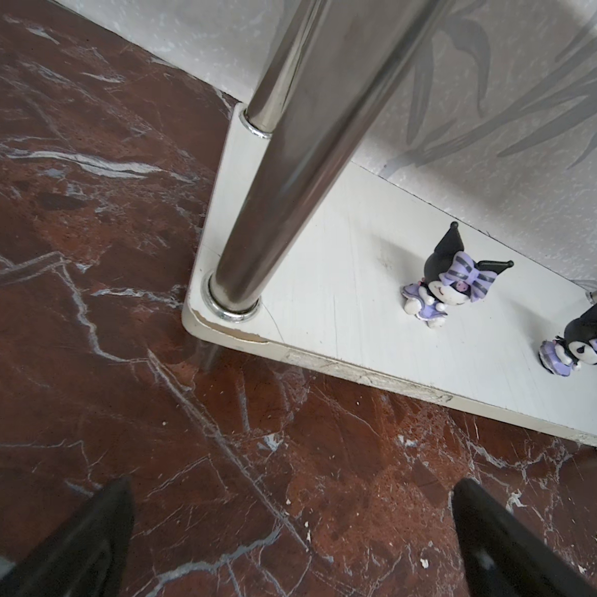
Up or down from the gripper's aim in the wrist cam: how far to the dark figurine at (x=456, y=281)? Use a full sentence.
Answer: The gripper's vertical error to the dark figurine at (x=456, y=281), expressed in its own frame, is 5 millimetres up.
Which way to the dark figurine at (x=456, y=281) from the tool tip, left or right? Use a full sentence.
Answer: Compared with the jaws, the dark figurine at (x=456, y=281) is off to the right.
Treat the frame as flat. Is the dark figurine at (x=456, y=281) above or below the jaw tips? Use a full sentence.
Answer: In the frame, the dark figurine at (x=456, y=281) is above the jaw tips.
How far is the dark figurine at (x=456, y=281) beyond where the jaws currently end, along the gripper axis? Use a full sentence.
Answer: Depth-wise, along the approach, the dark figurine at (x=456, y=281) lies in front of the fingers by 130 millimetres.
